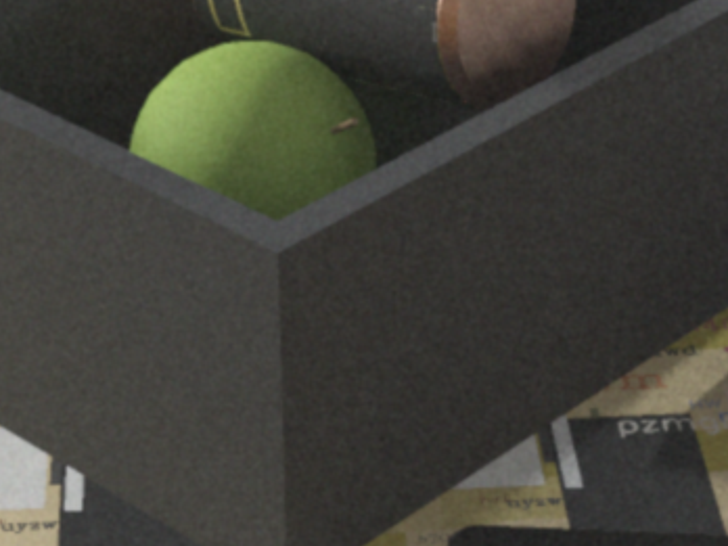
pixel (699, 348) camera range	0.920 meters.
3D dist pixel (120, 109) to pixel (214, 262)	0.201 meters.
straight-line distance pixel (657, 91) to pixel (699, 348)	0.107 meters.
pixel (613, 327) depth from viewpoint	0.890 meters.
